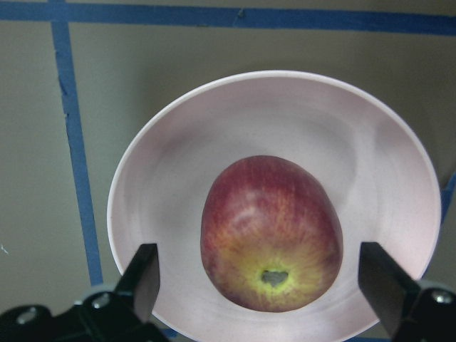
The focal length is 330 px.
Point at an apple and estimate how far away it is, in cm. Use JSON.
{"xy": [271, 231], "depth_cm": 14.3}
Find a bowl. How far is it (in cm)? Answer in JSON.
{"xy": [312, 120], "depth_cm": 18.8}
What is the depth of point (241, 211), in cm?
14.9
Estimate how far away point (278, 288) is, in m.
0.152
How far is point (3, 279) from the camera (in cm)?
25.5
